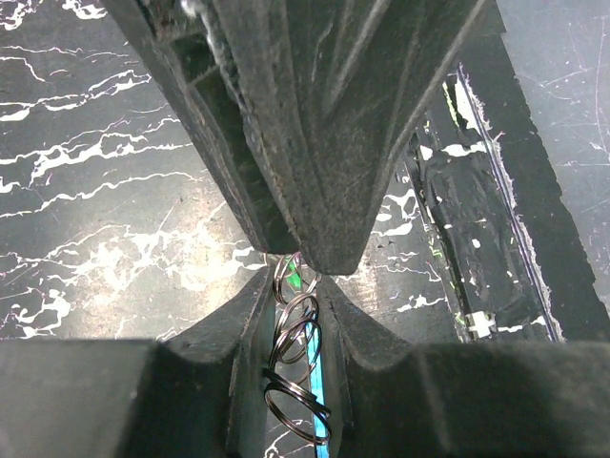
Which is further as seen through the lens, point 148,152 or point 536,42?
point 536,42

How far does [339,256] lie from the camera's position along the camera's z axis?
0.078 m

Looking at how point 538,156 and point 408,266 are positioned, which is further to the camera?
point 538,156

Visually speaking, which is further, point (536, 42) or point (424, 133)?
point (536, 42)

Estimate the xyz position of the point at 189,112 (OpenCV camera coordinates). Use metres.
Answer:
(-0.022, -0.024, 0.074)

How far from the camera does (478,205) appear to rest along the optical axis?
0.340 meters

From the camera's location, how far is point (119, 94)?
34.5 cm

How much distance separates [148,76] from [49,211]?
151 millimetres

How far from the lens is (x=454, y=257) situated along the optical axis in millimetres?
329

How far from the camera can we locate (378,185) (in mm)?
78

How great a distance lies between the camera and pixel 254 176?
0.078m

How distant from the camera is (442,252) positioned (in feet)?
1.077

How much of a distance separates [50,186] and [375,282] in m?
0.293

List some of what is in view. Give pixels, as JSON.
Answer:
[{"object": "keyring", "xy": [291, 345]}]

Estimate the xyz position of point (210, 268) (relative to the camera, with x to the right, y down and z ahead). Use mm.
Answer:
(-73, 31, 313)

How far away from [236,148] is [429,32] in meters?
0.043

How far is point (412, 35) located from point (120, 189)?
310mm

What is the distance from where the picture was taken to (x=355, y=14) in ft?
0.194
